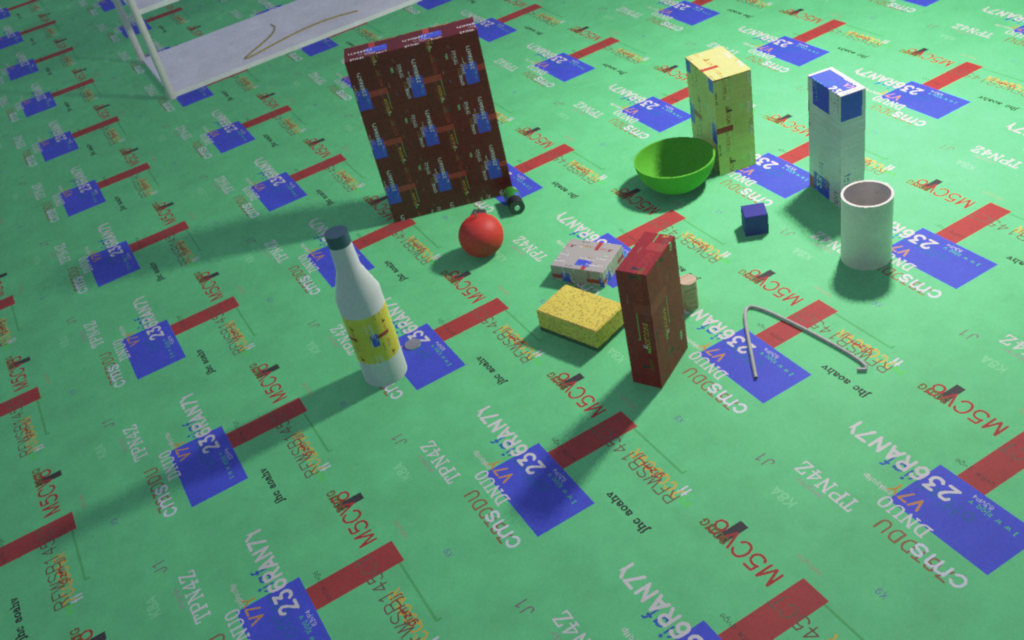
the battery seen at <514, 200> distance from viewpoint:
162cm
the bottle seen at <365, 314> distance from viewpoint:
128cm
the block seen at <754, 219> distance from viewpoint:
145cm
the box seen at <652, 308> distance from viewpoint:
117cm
